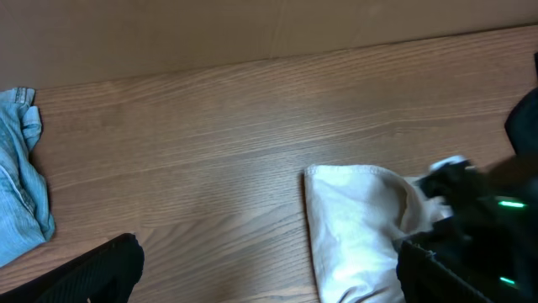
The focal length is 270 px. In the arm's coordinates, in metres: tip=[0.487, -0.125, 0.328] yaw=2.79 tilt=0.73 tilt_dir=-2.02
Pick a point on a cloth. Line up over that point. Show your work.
Cloth: at (27, 221)
Spot straight below the gripper: (248, 231)
Offset right in the image ≈ -0.295 m
Offset up in the image ≈ 0.009 m
Image right, in the arm's axes = (cos(yaw), sin(yaw)) = (cos(2.79), sin(2.79)) = (-0.939, 0.344)
Image up, in the arm's axes = (-sin(yaw), cos(yaw)) = (-0.344, -0.939)
Move = offset right · image right + offset up · image up = -0.295 · (-0.939, 0.344) + 0.009 · (-0.344, -0.939) = (0.274, -0.110) m
New position = tip + move = (0.487, -0.125) + (0.274, -0.110) = (0.761, -0.235) m
Distance to move = √(0.274² + (-0.110)²) = 0.295 m
Already lined up (within 0.02 m)? 0.295 ≥ 0.02, so no
